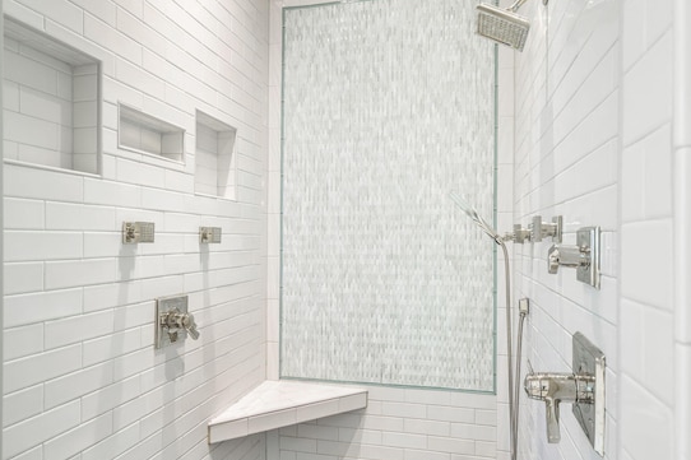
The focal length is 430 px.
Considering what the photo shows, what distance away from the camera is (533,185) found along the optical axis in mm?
1514

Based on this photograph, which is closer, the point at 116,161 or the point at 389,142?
the point at 116,161

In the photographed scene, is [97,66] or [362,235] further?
[362,235]

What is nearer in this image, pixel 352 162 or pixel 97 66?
pixel 97 66

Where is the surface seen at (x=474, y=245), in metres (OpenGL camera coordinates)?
(0.68, -0.08, -2.19)

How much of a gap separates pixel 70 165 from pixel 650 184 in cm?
145

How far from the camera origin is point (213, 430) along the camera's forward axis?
1873mm

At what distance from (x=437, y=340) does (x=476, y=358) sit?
0.70ft

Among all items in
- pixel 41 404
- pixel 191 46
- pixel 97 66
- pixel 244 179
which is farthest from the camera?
pixel 244 179

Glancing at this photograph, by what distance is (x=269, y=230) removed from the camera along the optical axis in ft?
8.05

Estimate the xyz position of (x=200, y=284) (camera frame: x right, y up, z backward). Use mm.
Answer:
(-612, -234, -1823)

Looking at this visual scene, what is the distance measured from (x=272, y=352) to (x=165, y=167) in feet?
4.18

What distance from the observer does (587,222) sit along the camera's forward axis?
0.84 metres

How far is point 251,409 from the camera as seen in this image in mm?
2028

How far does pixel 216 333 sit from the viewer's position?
6.35 feet

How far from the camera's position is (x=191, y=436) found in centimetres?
176

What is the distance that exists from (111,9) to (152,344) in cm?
111

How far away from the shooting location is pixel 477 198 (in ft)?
7.22

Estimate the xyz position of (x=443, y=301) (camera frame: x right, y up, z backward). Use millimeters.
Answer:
(517, -378, -2222)

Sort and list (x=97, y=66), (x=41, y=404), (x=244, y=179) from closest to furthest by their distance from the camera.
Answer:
(x=41, y=404) → (x=97, y=66) → (x=244, y=179)

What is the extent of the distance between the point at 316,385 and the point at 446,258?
100 cm

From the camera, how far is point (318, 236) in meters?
2.39

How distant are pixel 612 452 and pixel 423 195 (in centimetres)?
169
